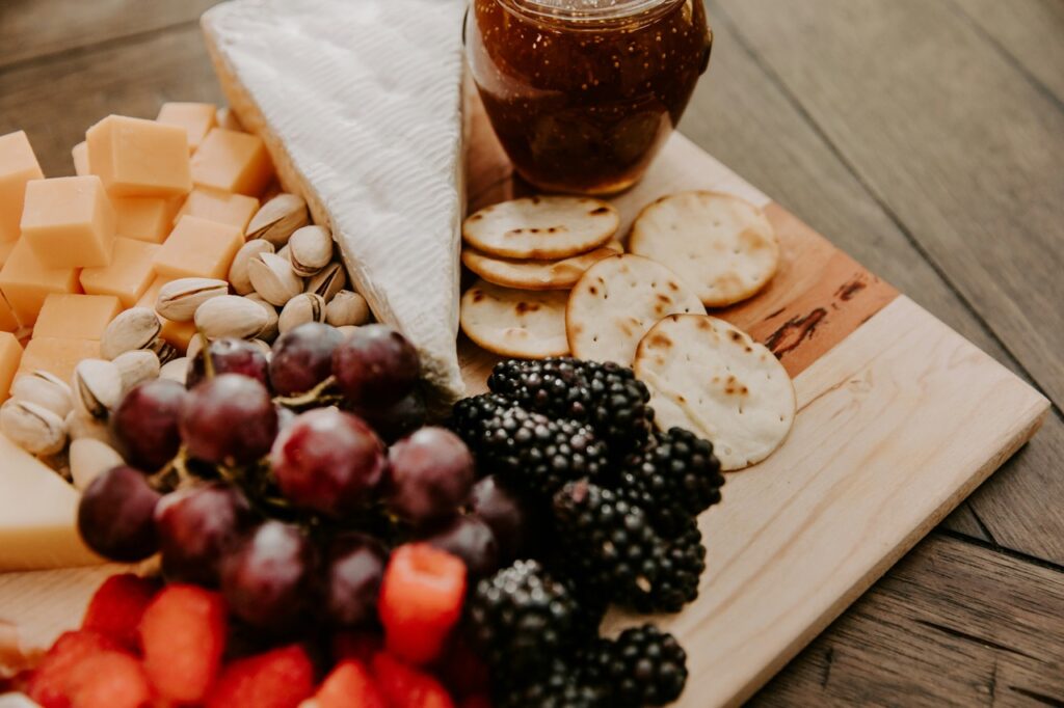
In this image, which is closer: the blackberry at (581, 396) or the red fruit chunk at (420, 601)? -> The red fruit chunk is nearer.
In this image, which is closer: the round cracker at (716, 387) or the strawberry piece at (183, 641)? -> The strawberry piece is nearer.
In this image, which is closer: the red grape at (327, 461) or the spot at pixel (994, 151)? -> The red grape at (327, 461) is nearer.
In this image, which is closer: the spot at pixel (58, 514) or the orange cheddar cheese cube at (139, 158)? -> The spot at pixel (58, 514) is nearer.
